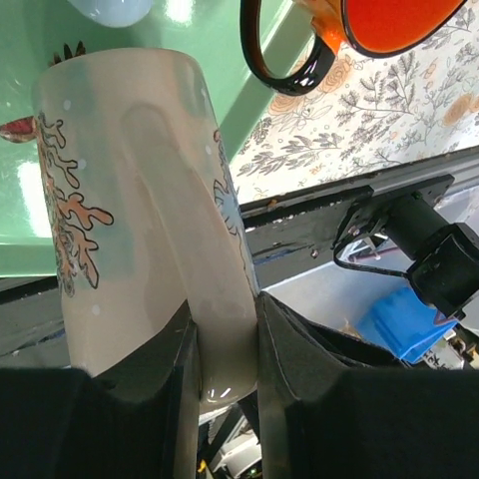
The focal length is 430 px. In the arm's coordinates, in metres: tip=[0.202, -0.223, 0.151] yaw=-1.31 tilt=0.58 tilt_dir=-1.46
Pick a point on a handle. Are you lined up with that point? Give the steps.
Handle: pixel (299, 84)
Going straight down, the gripper lands at: (86, 96)
Gap right in the picture ≈ 0.071 m
Gap up in the picture ≈ 0.023 m
Picture right, in the arm's axes = (cos(yaw), sin(yaw)) = (cos(-1.31), sin(-1.31)) = (0.258, -0.966)
Picture up, in the arm's axes = (-sin(yaw), cos(yaw)) = (0.966, 0.258)
Move = gap right × picture right + gap up × picture up = 0.071 × (0.258, -0.966) + 0.023 × (0.966, 0.258) = (0.041, -0.063) m
New position = tip + move = (0.202, -0.223) + (0.041, -0.063) = (0.243, -0.286) m
Length of the move = √(0.041² + (-0.063)²) = 0.075 m
Lined up (within 0.02 m)? 0.075 ≥ 0.02, so no
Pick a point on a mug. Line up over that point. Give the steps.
Mug: pixel (138, 185)
Going straight down, the gripper lands at: (86, 96)
Gap right in the picture ≈ -0.011 m, after correcting for the viewing angle (in raw pixels, the point is right of the landing spot)
Gap up in the picture ≈ 0.026 m, after correcting for the viewing angle (in raw pixels, the point is below the landing spot)
Picture right, in the arm's axes = (cos(yaw), sin(yaw)) = (cos(-1.31), sin(-1.31)) = (0.258, -0.966)
Picture up, in the arm's axes = (-sin(yaw), cos(yaw)) = (0.966, 0.258)
Move = gap right × picture right + gap up × picture up = -0.011 × (0.258, -0.966) + 0.026 × (0.966, 0.258) = (0.022, 0.017) m
New position = tip + move = (0.202, -0.223) + (0.022, 0.017) = (0.224, -0.206) m
Length of the move = √(0.022² + 0.017²) = 0.028 m
Lined up to begin with (within 0.02 m)? 0.028 ≥ 0.02, so no
